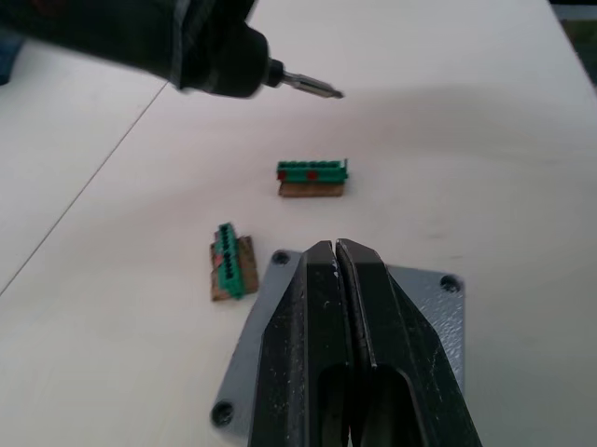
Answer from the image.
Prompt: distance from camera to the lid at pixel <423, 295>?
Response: 126 mm

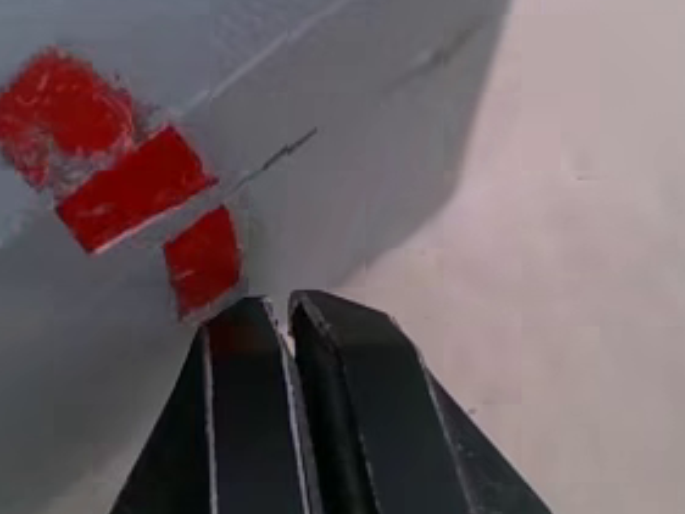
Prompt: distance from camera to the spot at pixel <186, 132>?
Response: 72 mm

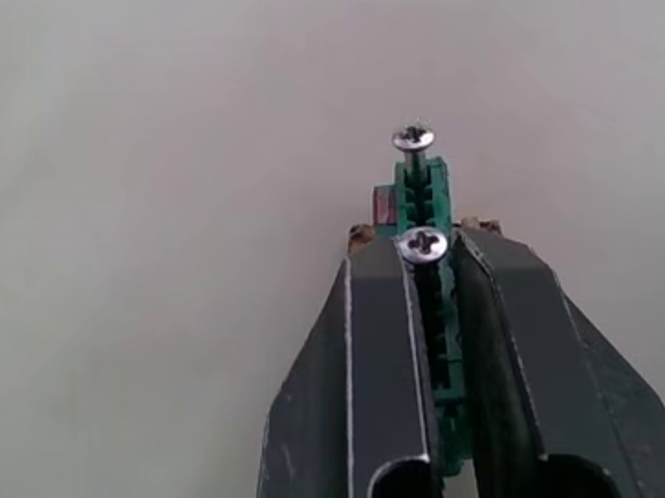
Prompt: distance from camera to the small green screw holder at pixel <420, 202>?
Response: 102 mm

